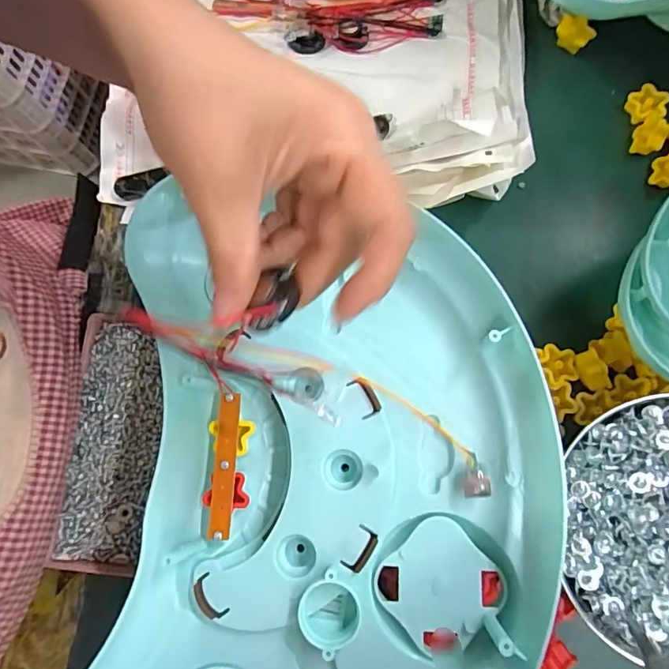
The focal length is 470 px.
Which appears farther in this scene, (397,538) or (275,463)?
(275,463)

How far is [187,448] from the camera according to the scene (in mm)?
262

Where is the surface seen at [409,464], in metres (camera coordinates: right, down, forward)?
(0.041, 0.071, 0.256)

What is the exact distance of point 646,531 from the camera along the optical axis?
0.240m

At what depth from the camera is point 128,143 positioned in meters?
0.352

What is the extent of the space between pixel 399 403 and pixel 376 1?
0.306 m

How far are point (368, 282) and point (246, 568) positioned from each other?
176 mm

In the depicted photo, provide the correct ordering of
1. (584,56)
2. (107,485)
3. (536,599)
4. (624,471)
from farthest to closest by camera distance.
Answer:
(584,56) > (107,485) > (624,471) > (536,599)

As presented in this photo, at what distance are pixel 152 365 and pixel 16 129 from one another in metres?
0.955

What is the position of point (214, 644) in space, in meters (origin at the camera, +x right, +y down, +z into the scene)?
(-0.062, 0.162, 0.246)

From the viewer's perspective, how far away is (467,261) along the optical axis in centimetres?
24.8

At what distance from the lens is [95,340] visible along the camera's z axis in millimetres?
321

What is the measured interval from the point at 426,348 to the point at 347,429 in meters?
0.064

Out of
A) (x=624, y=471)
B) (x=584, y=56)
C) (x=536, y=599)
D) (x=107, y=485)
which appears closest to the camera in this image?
(x=536, y=599)

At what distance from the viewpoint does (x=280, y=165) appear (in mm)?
157

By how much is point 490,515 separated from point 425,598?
5.4 cm

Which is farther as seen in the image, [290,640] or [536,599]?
[290,640]

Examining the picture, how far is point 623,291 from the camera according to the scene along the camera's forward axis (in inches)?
9.75

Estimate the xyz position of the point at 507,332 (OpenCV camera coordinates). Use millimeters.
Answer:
(91, -1, 244)

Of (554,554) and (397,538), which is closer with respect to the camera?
(554,554)

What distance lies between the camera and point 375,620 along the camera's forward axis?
240mm

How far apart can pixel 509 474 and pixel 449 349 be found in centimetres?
7.3

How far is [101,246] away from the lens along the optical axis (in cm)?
35.0
